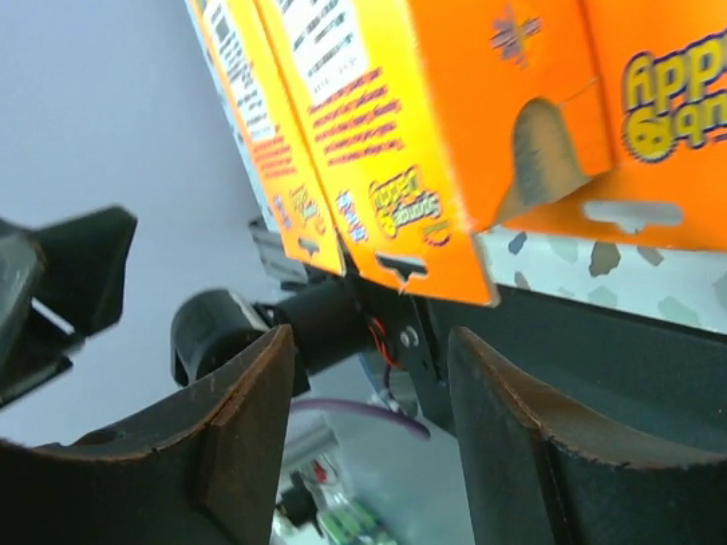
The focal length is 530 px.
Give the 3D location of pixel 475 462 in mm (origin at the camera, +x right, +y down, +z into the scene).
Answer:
(24, 41, 113)

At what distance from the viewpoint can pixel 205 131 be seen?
621 millimetres

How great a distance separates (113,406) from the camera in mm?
628

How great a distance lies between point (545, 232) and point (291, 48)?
8.9cm

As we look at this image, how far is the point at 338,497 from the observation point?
0.739 m

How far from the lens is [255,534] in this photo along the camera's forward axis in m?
0.104

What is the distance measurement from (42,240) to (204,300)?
133 millimetres

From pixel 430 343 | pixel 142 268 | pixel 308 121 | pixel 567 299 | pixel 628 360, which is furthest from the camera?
pixel 142 268

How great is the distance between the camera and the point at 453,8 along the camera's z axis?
0.317ft

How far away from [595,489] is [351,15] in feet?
0.316

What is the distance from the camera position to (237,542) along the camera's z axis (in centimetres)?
9.2

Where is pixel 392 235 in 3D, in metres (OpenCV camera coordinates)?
(0.007, -0.009, 0.133)

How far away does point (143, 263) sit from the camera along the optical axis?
0.618 metres

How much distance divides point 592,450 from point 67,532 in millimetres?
58

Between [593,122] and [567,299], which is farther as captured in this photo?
[567,299]

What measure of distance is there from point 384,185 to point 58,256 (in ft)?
0.643

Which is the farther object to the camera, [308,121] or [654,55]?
[308,121]

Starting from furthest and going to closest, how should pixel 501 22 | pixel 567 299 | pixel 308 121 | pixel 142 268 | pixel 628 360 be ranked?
pixel 142 268 → pixel 567 299 → pixel 628 360 → pixel 308 121 → pixel 501 22

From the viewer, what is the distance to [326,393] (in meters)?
0.567

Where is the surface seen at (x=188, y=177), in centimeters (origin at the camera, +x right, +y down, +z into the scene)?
(-20.6, -11.2, 62.3)

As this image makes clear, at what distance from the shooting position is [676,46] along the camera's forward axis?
102mm

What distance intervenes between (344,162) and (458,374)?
0.205 feet

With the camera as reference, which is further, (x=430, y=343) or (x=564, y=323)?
(x=430, y=343)
